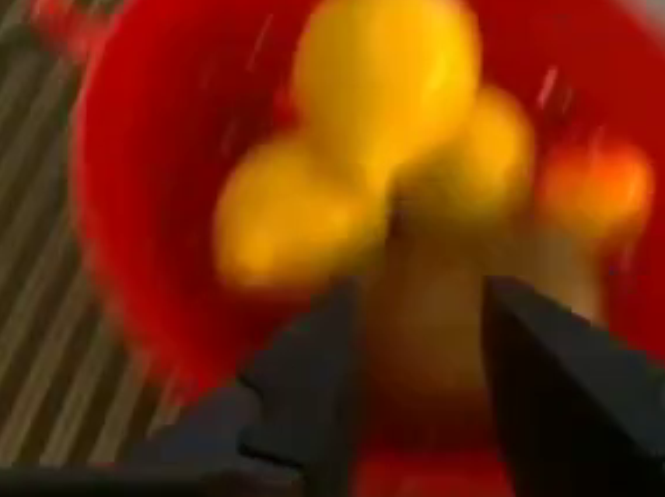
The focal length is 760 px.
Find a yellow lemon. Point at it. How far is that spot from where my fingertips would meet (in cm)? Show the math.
Where the fingertips would meet: at (436, 301), depth ≈ 10.9 cm
Yellow lemon: at (386, 66), depth ≈ 16.2 cm
Forward = object depth - fingertip depth = 16.2 - 10.9 = 5.3 cm
Right of the fingertips ≈ -0.6 cm
Down from the fingertips ≈ -4.1 cm
Distance = √(forward² + right² + down²) = √(5.3² + (-0.6)² + (-4.1)²) = 6.7 cm
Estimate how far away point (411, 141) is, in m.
0.17
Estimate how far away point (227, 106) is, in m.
0.21
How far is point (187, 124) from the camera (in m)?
0.20
